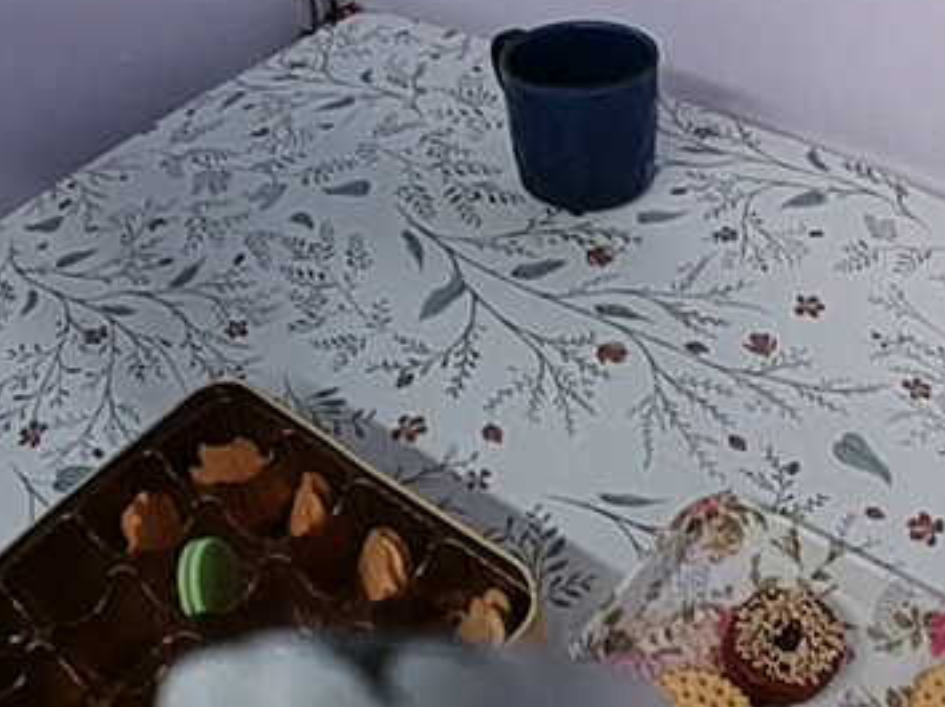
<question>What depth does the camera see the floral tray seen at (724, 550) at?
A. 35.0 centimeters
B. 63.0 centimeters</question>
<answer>A</answer>
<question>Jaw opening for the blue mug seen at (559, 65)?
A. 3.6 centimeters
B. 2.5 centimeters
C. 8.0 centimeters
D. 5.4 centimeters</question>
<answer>C</answer>
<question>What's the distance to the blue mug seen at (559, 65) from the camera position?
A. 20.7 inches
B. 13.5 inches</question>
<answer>A</answer>
